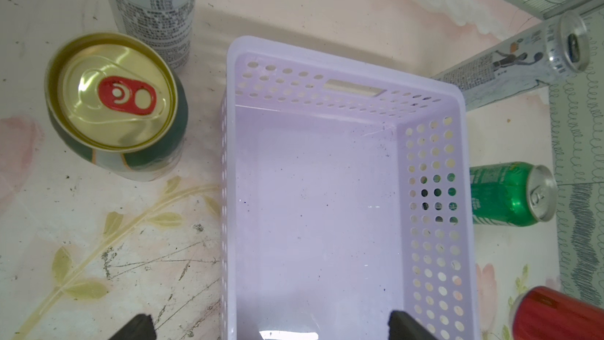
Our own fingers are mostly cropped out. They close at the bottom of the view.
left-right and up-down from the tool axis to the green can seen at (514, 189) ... Right 24.5 cm / down 2.5 cm.
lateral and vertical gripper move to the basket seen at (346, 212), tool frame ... Right 9.2 cm / down 7.0 cm.
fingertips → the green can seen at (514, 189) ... 29.2 cm.
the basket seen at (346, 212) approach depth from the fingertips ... 19.0 cm.
